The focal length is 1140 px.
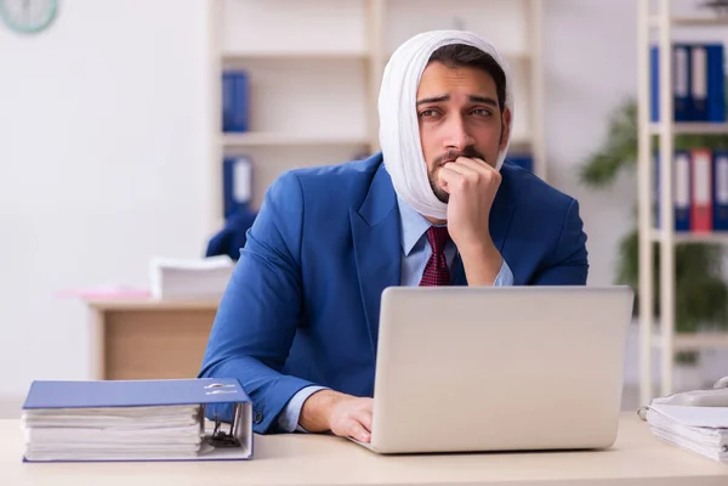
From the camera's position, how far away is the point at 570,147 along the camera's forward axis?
19.1 feet

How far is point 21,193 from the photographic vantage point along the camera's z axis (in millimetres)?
5594

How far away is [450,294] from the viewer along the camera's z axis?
4.06ft

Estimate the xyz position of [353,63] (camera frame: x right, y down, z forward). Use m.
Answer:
(-0.05, -0.89, 5.68)

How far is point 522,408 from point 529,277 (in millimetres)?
608

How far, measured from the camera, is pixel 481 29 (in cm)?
575

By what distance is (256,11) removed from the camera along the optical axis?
5.62 metres

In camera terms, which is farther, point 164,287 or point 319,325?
point 164,287

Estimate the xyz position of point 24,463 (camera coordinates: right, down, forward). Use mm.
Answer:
(-376, 244, 1265)

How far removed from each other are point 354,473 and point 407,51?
84 cm

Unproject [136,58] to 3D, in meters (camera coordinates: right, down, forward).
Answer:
(-1.12, -0.91, 5.62)

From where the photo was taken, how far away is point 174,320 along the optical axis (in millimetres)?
3500

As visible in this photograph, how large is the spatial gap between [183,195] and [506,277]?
4.00 meters

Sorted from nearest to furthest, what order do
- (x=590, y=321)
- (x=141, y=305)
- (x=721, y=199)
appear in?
(x=590, y=321)
(x=141, y=305)
(x=721, y=199)

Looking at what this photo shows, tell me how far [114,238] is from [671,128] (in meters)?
2.76

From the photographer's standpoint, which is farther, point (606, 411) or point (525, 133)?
point (525, 133)

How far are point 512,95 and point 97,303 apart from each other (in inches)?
72.9

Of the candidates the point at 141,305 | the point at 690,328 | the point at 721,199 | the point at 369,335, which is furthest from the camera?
the point at 690,328

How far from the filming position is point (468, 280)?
1.81 meters

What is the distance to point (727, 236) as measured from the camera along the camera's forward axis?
4441 millimetres

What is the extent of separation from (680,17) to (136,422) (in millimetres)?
3597

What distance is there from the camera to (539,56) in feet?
18.5

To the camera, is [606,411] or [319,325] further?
[319,325]
